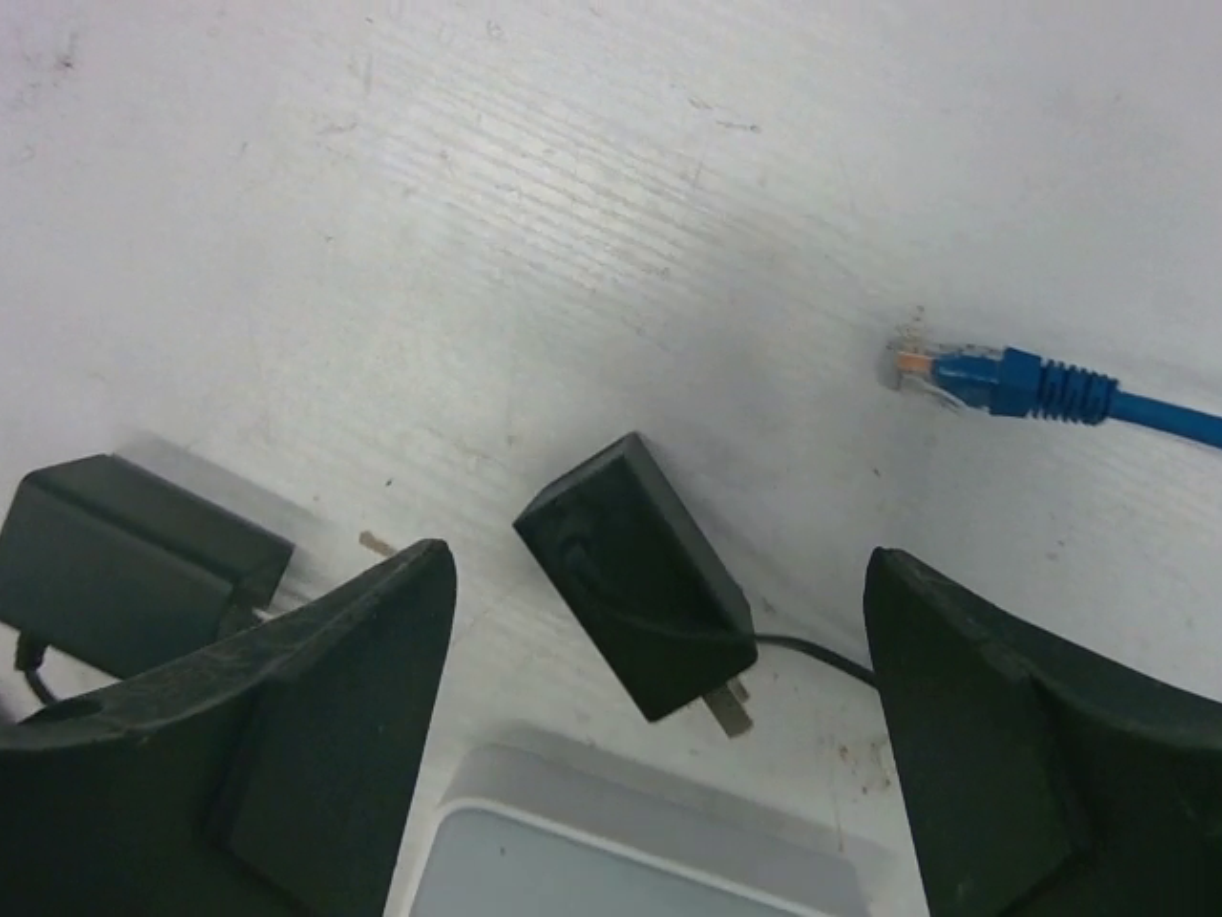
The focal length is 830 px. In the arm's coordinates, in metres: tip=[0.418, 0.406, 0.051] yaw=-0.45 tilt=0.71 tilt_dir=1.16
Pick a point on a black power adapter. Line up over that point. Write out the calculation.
Black power adapter: at (615, 539)
Where the gripper would land: (658, 550)
Error right in the image ≈ -0.008 m
Error up in the image ≈ 0.002 m
Image right, in the arm's axes = (cos(yaw), sin(yaw)) = (cos(-0.45), sin(-0.45)) = (0.900, -0.435)
Image up, in the arm's axes = (-sin(yaw), cos(yaw)) = (0.435, 0.900)
Move = error right · image right + error up · image up = -0.008 · (0.900, -0.435) + 0.002 · (0.435, 0.900) = (-0.006, 0.005) m
Target = tip + move = (0.418, 0.406) + (-0.006, 0.005) = (0.412, 0.411) m
Length of the move = √((-0.006)² + 0.005²) = 0.008 m
Already lined up (within 0.02 m)? 0.008 < 0.02, so yes
